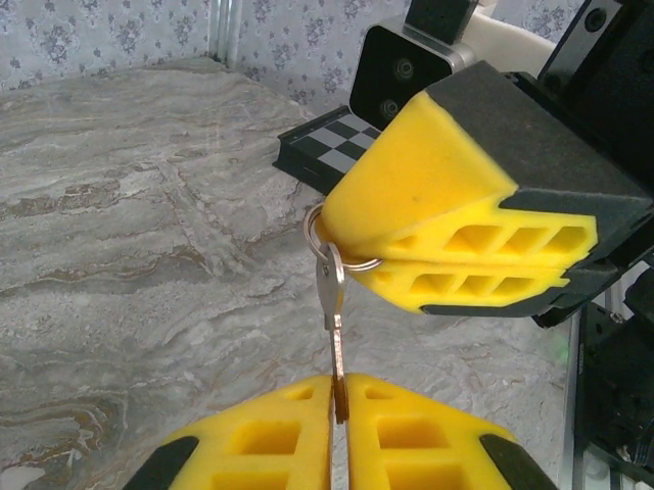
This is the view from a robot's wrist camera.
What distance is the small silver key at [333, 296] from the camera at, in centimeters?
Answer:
about 8.9 cm
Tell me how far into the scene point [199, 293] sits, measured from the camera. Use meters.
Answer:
about 0.341 m
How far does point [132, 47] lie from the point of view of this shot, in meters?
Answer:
about 0.643 m
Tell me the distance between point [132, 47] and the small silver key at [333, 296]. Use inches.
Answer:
about 28.5 in
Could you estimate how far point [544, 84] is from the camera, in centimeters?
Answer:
about 12.5 cm
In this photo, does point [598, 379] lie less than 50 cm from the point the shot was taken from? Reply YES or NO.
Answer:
YES
